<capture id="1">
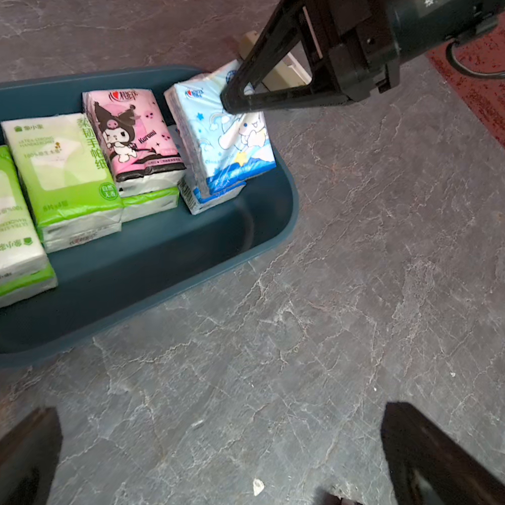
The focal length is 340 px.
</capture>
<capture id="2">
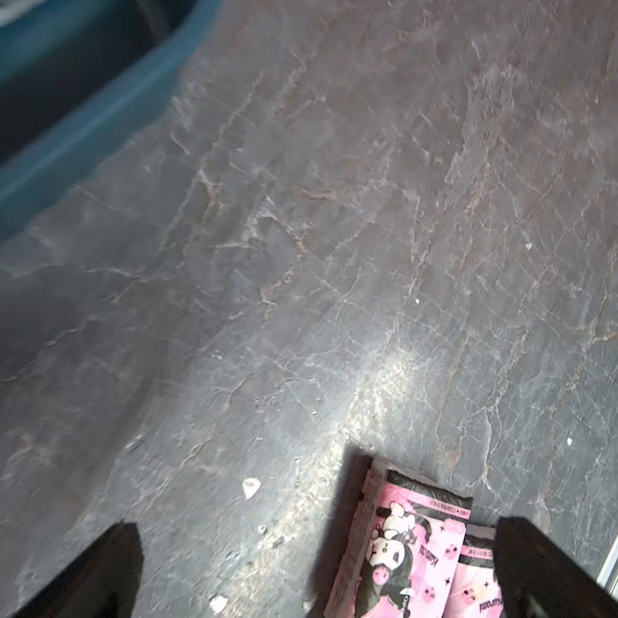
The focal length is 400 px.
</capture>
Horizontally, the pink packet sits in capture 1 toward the left.
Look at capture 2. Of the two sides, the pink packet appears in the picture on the right.
